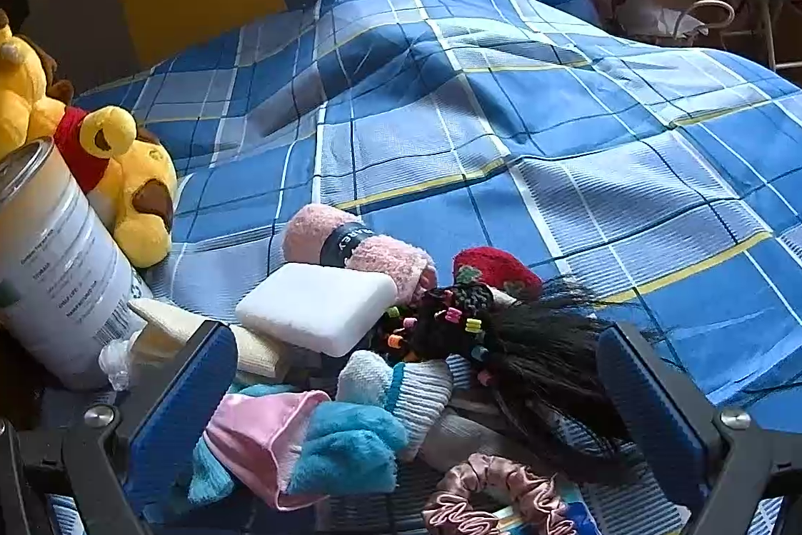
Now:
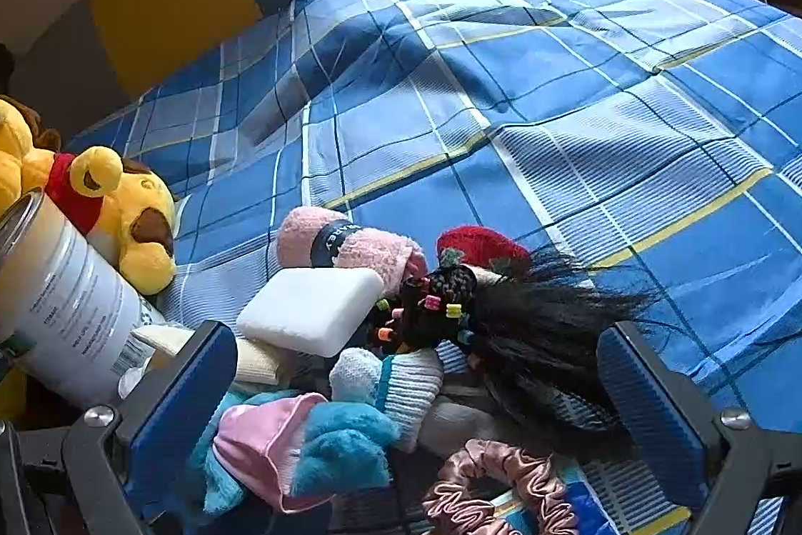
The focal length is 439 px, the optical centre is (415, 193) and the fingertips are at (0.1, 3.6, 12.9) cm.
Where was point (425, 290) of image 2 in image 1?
[447, 302]
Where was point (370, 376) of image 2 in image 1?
[381, 380]
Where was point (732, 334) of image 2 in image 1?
[723, 380]
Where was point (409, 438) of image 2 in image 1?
[413, 446]
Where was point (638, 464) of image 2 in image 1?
[631, 490]
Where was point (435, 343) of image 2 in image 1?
[445, 355]
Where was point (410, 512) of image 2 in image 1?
[401, 520]
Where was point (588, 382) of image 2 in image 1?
[597, 408]
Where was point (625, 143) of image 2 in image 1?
[638, 191]
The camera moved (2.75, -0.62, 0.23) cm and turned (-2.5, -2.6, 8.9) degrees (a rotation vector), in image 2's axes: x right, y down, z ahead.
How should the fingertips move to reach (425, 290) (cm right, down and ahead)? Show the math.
Match in image 1: (447, 302)
Lens distortion: small
With the camera's turn undone = (447, 302) rotated by (2.5, 2.6, -8.9) degrees = (482, 275)
Parallax in x = 482 - 425 = 57 px
Pixels from centre = 482 - 415 = 67 px
Depth = (focal length × move right - pixels from centre × move ahead) / parallax = (439 × 2.75 - 67 × 0.23) / 57 = (1207.25 - 15.41) / 57 = 1191.84 / 57 = 20.9 cm
Right of the camera = (x - centre x) × depth / focal length = (425 - 415) × 20.9 / 439 = 0.5 cm
Down from the camera = (y - centre y) × depth / focal length = (290 - 193) × 20.9 / 439 = 4.6 cm
From the fingertips = (right, down, depth) - fingertips = (0.5, 4.6, 20.9) - (0.1, 3.6, 12.9) = (0.4, 1.0, 8.0) cm
Would the fingertips close on that exact spot? no
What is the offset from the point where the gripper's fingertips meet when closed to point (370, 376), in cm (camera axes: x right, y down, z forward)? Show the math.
Match in image 1: (381, 380)
Lens distortion: small
With the camera's turn undone = (381, 380) rotated by (2.5, 2.6, -8.9) degrees = (429, 359)
Parallax in x = 429 - 370 = 59 px
Pixels from centre = 429 - 415 = 14 px
Depth = (focal length × move right - pixels from centre × move ahead) / parallax = (439 × 2.75 - 14 × 0.23) / 59 = (1207.25 - 3.22) / 59 = 1204.03 / 59 = 20.4 cm
Right of the camera ≈ -2.2 cm
Down from the camera ≈ 9.1 cm
From the fingertips = (right, down, depth) - fingertips = (-2.2, 9.1, 20.4) - (0.1, 3.6, 12.9) = (-2.3, 5.5, 7.5) cm
Would the fingertips close on that exact spot? no
